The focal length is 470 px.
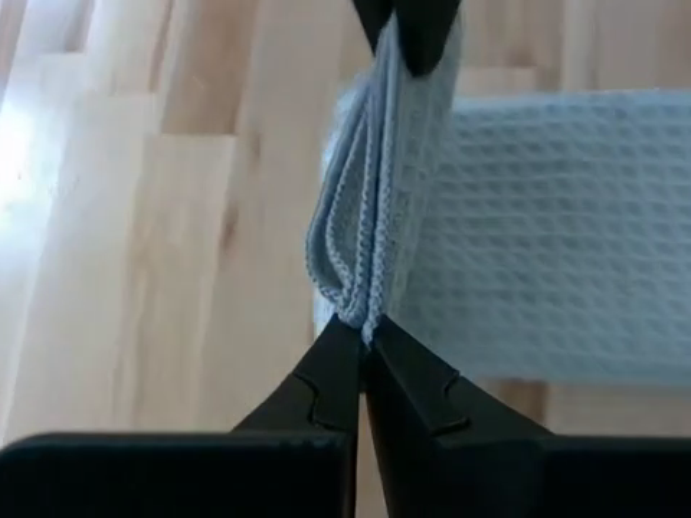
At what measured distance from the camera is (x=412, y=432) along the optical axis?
67mm

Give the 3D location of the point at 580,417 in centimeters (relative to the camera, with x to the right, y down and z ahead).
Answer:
(9.3, 6.3, 19.0)

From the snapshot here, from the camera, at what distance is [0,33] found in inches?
11.07

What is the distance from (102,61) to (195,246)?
13.3cm

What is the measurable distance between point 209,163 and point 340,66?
0.274 ft

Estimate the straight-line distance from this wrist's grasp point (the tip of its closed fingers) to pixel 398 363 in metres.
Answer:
0.031

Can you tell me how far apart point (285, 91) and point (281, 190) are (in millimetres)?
54

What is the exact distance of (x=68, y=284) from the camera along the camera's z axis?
0.785ft

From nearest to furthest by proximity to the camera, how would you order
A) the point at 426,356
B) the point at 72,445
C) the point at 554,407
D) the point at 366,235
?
the point at 72,445
the point at 426,356
the point at 366,235
the point at 554,407

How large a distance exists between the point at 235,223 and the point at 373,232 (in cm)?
13.2

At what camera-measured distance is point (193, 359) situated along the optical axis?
0.221m

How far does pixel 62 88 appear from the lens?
26.6 centimetres

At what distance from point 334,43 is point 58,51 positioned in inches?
6.78

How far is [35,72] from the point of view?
0.272 meters

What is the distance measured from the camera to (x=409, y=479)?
69 mm

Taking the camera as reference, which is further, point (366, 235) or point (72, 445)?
point (366, 235)

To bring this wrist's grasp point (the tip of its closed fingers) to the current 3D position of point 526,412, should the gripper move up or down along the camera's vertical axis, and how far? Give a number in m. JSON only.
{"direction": "down", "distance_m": 0.042}

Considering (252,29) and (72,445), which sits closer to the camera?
(72,445)

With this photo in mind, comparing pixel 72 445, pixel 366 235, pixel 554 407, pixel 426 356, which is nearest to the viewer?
pixel 72 445

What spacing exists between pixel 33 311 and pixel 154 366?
0.080 m

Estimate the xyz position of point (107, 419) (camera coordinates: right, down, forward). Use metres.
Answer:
(-0.118, 0.079, 0.221)

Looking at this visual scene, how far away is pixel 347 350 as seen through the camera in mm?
84

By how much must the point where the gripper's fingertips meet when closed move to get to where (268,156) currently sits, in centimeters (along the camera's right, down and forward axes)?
(-4.3, -7.2, 12.6)

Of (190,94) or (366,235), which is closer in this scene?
(366,235)

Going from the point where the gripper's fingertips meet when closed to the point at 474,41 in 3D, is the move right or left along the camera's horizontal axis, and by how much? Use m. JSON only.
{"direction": "right", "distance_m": 0.059}

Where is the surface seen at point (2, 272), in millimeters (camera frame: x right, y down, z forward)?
(-192, 8, 248)

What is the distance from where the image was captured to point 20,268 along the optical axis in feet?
0.808
